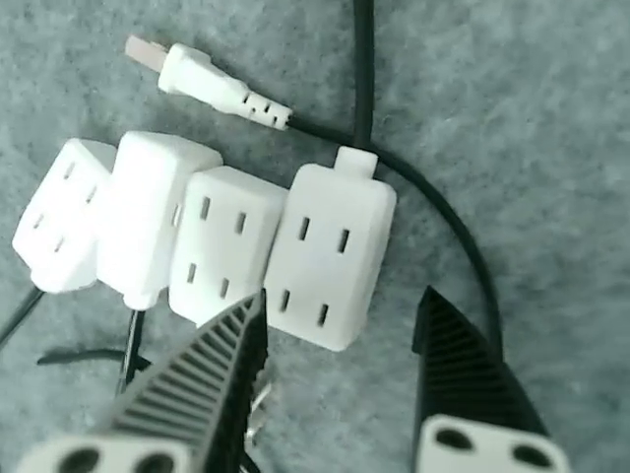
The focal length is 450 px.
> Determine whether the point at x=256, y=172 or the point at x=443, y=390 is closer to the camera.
the point at x=443, y=390
